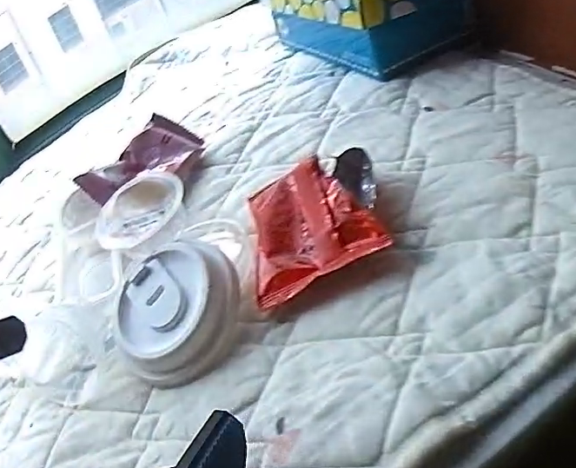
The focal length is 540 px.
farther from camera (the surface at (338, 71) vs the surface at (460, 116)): The surface at (338, 71).
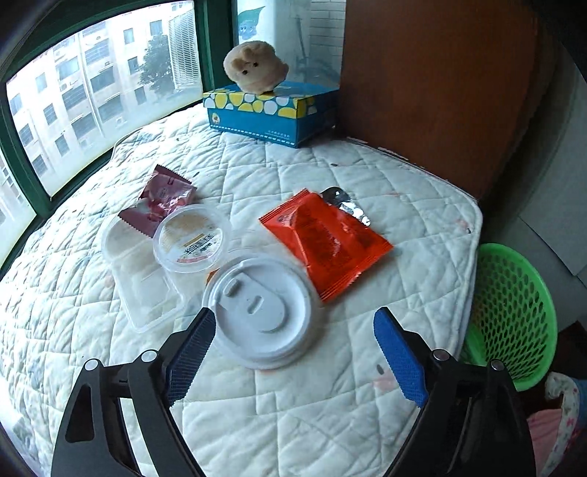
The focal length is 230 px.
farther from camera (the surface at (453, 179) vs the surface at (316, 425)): The surface at (453, 179).
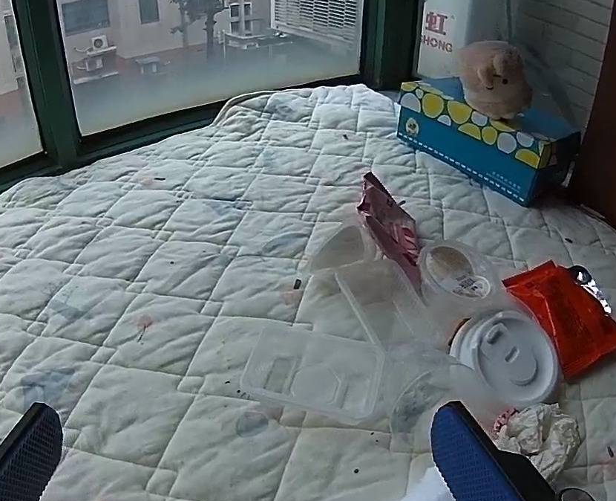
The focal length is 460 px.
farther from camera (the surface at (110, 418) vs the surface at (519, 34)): The surface at (519, 34).
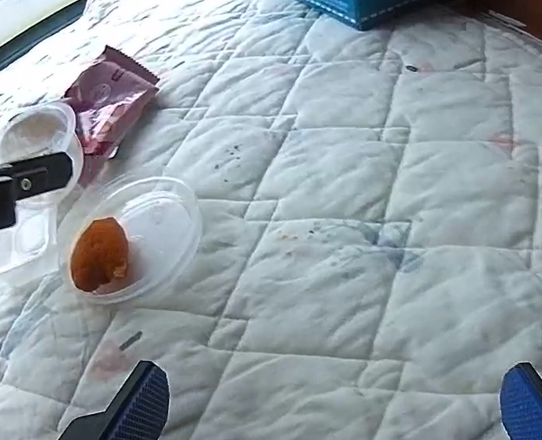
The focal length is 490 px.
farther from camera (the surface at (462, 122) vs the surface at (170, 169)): The surface at (170, 169).
